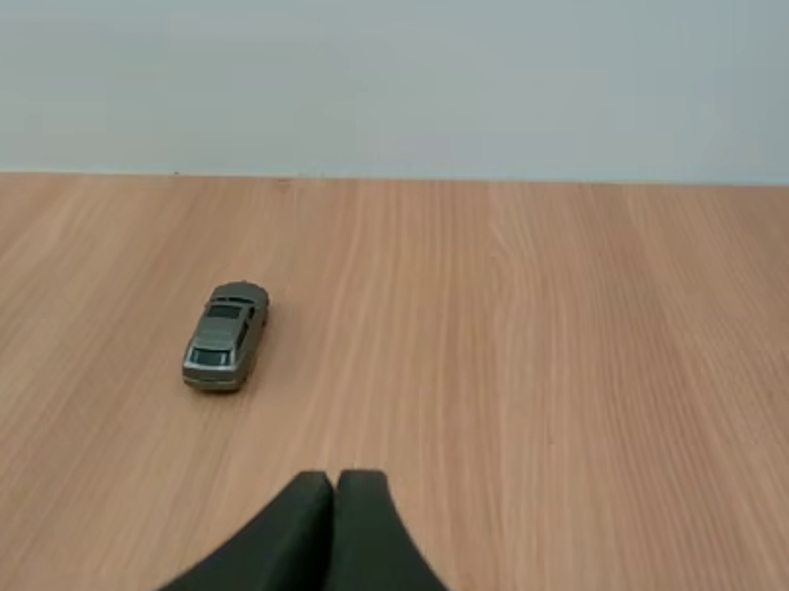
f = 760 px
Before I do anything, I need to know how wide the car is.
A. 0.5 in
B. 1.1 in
B.

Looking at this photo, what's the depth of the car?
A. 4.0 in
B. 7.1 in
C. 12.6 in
C.

